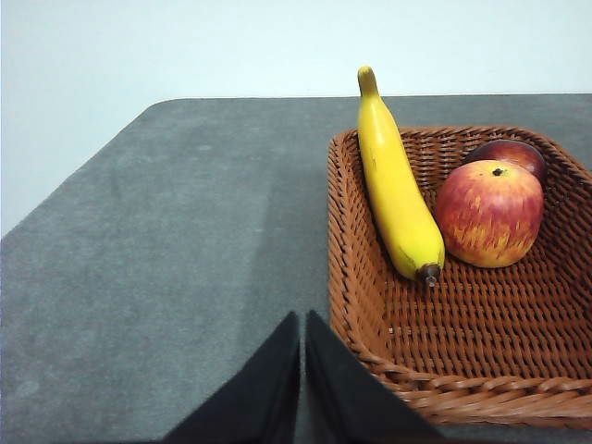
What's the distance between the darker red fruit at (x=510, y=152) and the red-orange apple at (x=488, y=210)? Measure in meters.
Best guess: 0.08 m.
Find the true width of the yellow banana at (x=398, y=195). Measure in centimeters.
Close to 4 cm.
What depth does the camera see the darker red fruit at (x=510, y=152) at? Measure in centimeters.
Around 33 cm.
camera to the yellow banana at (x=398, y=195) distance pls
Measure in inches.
Roughly 12 in.
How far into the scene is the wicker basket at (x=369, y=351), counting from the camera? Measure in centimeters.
Looks like 18 cm.
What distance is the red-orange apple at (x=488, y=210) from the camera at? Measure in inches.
11 in from the camera.
